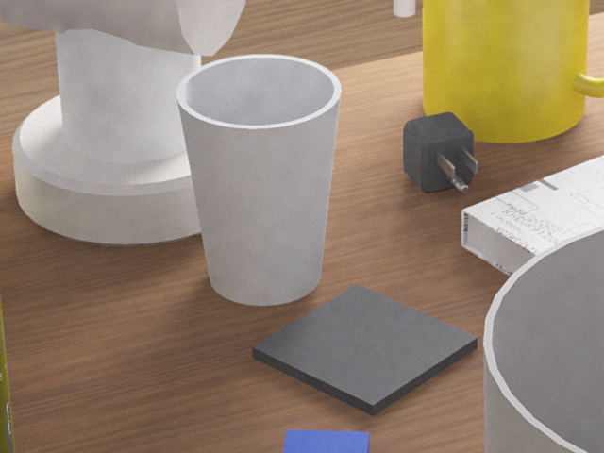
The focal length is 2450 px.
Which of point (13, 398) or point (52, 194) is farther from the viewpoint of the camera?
point (52, 194)

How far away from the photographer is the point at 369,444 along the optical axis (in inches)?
41.42

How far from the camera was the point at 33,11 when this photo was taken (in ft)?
3.844

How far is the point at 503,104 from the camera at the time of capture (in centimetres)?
127.7

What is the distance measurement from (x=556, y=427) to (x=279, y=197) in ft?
0.610

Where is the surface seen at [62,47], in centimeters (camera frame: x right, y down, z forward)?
(-11.6, -8.7, 119.3)

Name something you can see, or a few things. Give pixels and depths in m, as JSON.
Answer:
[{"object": "plug", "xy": [439, 153], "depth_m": 1.228}, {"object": "cup", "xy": [261, 172], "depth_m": 1.107}]

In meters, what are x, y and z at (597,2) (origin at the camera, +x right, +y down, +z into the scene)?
(0.380, -0.288, 3.150)

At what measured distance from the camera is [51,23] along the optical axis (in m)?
1.179

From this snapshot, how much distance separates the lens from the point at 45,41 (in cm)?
308.7

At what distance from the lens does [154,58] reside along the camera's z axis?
3.870 feet

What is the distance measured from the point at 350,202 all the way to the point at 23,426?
24.3 centimetres

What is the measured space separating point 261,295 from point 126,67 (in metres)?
0.130

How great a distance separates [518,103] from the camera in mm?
1277

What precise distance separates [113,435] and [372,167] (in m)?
0.266

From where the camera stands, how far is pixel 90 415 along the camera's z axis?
1.076 metres

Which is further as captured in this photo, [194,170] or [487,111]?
[487,111]

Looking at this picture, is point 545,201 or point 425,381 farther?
point 545,201
